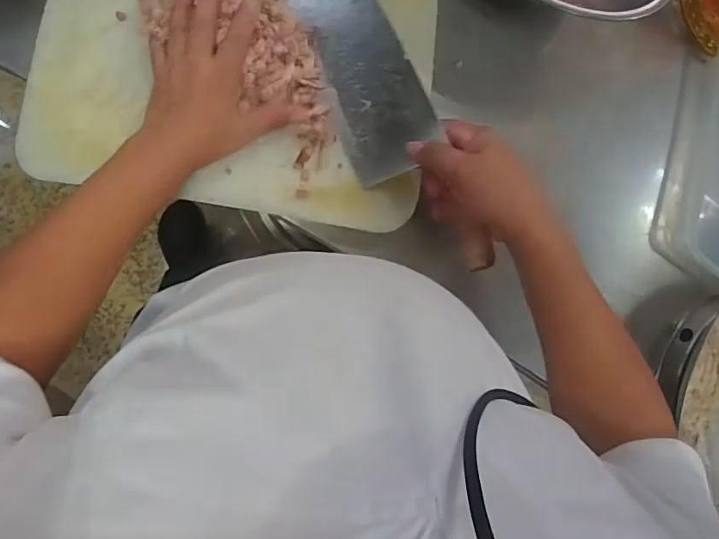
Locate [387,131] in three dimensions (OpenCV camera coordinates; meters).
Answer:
(0.029, -0.126, 0.480)

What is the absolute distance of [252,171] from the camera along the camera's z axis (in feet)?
1.552

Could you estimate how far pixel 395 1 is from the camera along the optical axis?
1.584 ft

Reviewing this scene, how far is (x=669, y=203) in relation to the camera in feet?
1.970

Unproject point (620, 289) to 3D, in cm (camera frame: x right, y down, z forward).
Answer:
(32.9, 2.3, 60.3)

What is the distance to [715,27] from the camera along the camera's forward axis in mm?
548

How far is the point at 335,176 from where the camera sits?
48.7 centimetres

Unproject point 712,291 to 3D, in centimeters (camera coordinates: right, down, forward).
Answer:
(50.9, 2.7, 62.8)

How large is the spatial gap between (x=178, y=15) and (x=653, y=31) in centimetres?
60.4

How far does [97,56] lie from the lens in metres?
0.431

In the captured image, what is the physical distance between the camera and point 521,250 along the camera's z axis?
1.376 feet

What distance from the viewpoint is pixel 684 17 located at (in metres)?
0.600

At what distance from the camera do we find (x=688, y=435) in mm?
621
